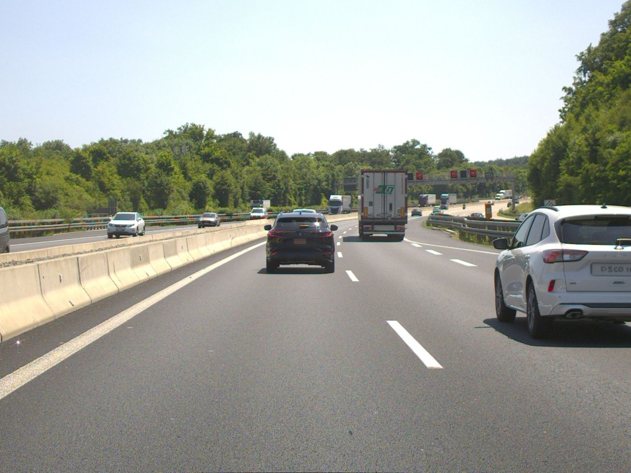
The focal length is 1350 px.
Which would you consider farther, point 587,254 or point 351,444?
point 587,254

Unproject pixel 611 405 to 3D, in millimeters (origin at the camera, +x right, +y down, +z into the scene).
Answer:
(2396, 1366, 11011)

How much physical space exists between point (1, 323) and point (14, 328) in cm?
39

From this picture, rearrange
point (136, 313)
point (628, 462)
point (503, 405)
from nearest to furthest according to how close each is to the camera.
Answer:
point (628, 462) < point (503, 405) < point (136, 313)

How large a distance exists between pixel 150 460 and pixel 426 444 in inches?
73.2

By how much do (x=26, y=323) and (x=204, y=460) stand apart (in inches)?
348

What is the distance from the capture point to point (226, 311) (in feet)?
68.3

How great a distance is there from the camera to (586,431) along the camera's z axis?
9.68 metres

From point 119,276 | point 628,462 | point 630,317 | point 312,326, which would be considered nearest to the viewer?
point 628,462

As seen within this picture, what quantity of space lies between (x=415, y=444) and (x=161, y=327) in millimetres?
9511

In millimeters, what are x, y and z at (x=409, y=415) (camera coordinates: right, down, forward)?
(720, 1370, 10433)

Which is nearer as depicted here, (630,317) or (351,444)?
(351,444)

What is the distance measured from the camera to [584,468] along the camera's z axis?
26.6 feet

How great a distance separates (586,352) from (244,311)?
719 cm

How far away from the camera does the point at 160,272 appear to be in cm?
3112

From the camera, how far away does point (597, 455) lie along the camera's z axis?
8749mm

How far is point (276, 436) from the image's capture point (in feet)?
30.5

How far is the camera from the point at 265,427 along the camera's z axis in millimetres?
9778

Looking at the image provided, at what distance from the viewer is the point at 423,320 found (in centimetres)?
1941

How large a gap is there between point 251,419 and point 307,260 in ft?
78.6

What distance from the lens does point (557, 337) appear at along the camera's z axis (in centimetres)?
1523

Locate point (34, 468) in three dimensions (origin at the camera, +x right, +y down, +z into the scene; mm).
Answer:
(-1645, 1352, 7881)

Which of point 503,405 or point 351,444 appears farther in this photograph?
point 503,405
